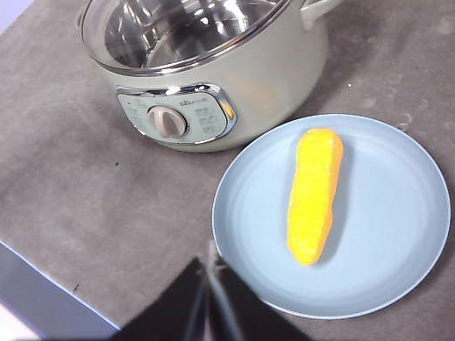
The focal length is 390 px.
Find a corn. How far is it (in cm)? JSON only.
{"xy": [315, 197], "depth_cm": 33.6}
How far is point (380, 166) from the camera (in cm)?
36.8
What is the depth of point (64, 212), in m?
0.482
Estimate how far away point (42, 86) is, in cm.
64.5
